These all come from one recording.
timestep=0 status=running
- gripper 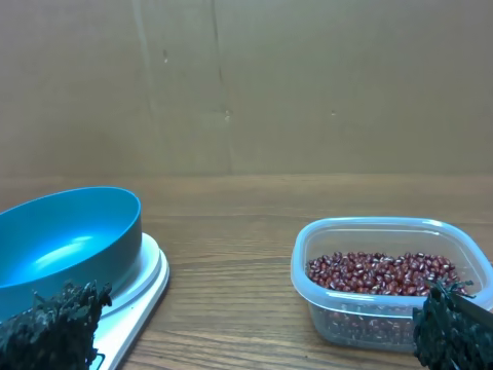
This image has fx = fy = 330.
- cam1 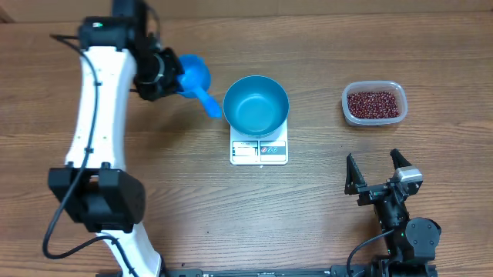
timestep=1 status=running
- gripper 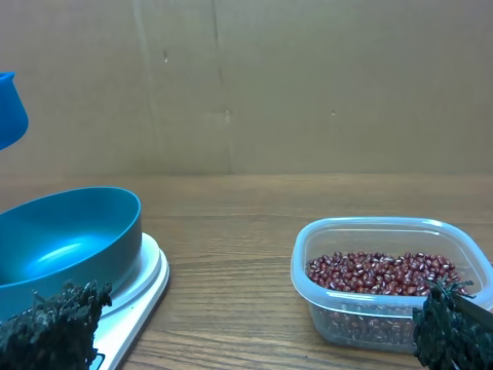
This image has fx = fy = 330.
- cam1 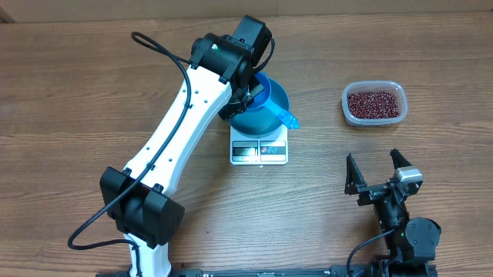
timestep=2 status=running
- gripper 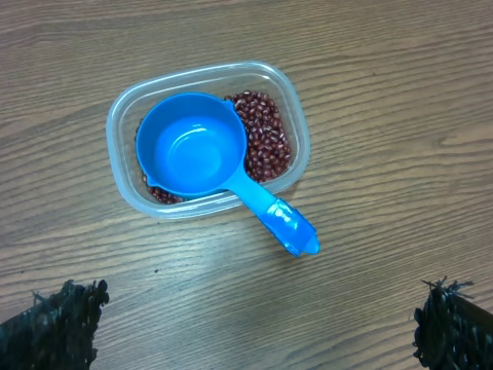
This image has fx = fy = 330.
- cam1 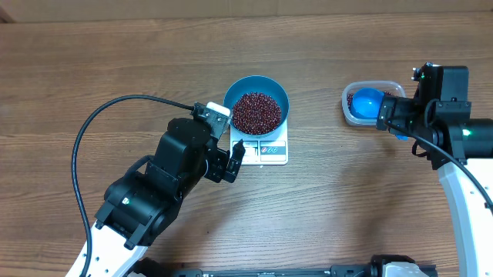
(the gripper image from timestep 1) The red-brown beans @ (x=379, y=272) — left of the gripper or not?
nope

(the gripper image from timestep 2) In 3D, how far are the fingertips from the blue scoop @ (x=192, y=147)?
~0.231 m

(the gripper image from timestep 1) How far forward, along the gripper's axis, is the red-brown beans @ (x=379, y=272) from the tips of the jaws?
~0.170 m

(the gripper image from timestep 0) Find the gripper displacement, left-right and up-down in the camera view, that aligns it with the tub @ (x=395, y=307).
right 0.094 m; down 0.108 m

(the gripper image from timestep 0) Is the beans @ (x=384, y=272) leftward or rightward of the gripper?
right

